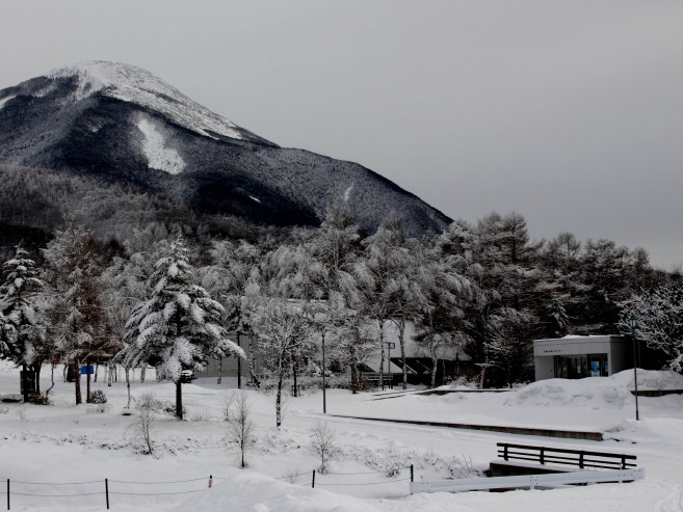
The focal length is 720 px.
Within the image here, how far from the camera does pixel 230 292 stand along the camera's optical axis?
69.2 m

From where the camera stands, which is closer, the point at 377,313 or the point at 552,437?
the point at 552,437

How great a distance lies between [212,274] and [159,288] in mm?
27363

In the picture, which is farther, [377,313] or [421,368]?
[421,368]

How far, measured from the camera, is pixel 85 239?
5893cm

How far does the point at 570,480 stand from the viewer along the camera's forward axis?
23.5m

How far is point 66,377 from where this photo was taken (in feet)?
223

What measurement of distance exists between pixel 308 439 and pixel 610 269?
160 ft

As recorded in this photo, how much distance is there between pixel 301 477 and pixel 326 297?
3486 cm

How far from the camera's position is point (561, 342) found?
56994mm

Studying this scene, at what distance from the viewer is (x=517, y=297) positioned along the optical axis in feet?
215

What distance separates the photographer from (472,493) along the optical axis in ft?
70.6

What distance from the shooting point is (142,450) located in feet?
104

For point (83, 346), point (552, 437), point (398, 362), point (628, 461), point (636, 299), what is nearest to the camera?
point (628, 461)

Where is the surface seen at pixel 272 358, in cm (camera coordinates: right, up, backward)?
(-568, -848, -5955)

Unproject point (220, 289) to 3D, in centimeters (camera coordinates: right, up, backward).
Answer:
(-1141, -314, -6778)

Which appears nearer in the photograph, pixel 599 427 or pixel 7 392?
pixel 599 427

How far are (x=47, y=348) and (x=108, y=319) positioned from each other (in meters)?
5.71

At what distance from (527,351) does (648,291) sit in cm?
1079

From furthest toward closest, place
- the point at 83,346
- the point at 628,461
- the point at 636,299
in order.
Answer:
the point at 636,299
the point at 83,346
the point at 628,461

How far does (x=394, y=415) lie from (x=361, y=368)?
80.9ft

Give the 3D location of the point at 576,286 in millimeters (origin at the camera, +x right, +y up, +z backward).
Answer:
(22457, -2862, -70476)

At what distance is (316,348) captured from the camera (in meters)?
61.2
